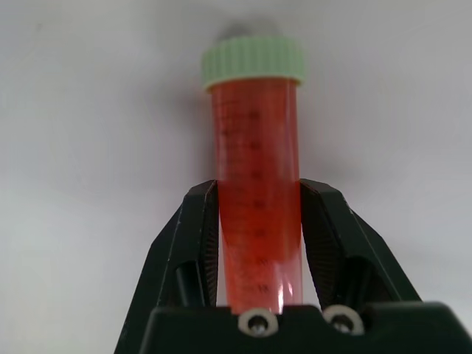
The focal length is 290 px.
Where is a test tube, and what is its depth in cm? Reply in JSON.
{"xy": [253, 74], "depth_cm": 8.2}
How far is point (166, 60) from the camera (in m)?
0.107
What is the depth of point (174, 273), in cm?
6.1
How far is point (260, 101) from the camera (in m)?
0.083
